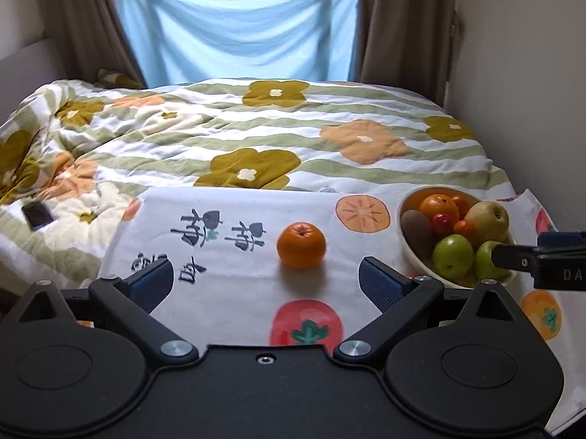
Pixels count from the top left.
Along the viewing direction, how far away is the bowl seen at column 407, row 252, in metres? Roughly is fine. approximately 0.33m
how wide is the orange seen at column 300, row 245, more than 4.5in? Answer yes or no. no
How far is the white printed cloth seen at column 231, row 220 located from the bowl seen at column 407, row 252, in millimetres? approximately 241mm
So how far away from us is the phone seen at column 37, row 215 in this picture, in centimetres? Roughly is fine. approximately 70cm
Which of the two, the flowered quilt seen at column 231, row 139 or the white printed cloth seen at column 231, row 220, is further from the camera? the flowered quilt
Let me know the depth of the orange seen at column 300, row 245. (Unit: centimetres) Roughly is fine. approximately 34cm
